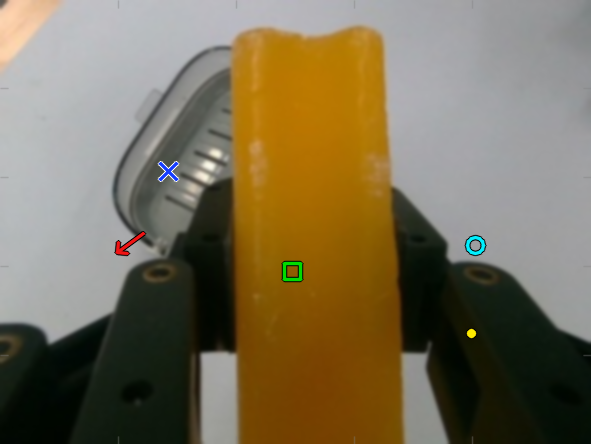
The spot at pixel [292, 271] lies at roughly 7.9 cm from the camera.
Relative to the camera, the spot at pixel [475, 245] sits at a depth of 26.0 cm.
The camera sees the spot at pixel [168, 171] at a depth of 23.9 cm.
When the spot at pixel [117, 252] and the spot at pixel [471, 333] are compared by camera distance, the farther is the spot at pixel [117, 252].
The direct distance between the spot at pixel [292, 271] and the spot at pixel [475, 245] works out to 21.4 cm.
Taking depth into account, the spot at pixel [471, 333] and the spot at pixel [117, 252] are 24.1 cm apart.
